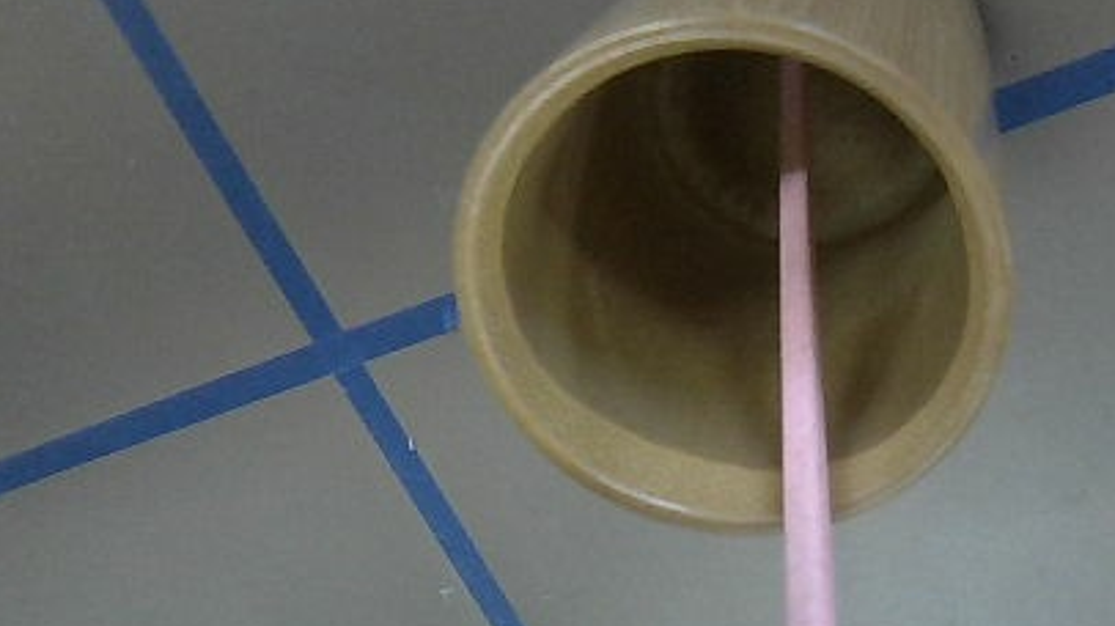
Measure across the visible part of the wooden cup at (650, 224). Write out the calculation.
Physical span ≈ 7.8 cm
Opposite edges: (457, 246), (992, 186)
Apparent span = √((992 − 457)² + (246 − 186)²) = 538 px
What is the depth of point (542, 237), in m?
0.212
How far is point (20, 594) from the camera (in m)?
0.413
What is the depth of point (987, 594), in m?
0.353
